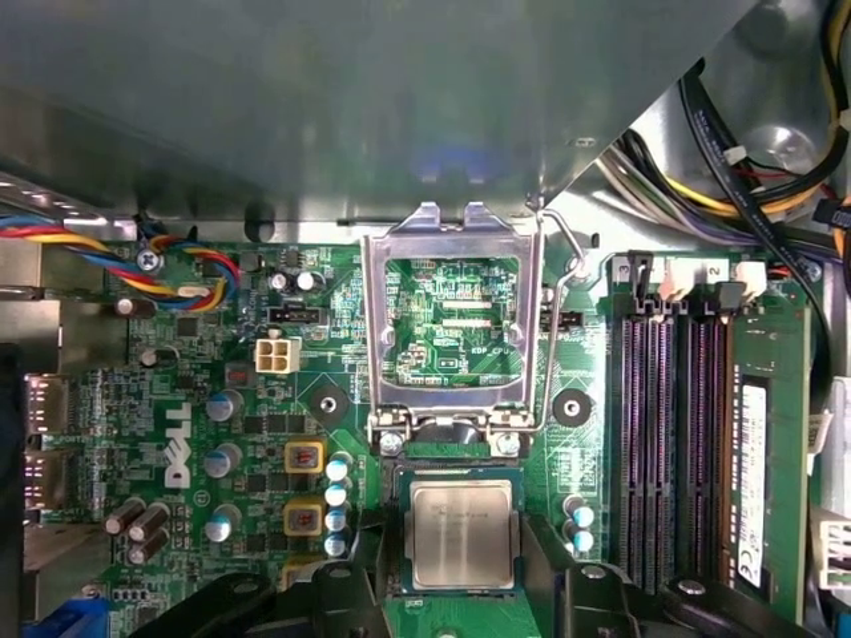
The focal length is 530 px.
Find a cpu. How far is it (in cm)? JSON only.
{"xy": [462, 531], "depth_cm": 15.5}
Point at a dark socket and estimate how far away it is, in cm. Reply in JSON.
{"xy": [394, 523], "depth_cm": 15.5}
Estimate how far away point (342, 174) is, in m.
0.118
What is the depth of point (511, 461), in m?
0.159
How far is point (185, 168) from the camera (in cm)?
11.4
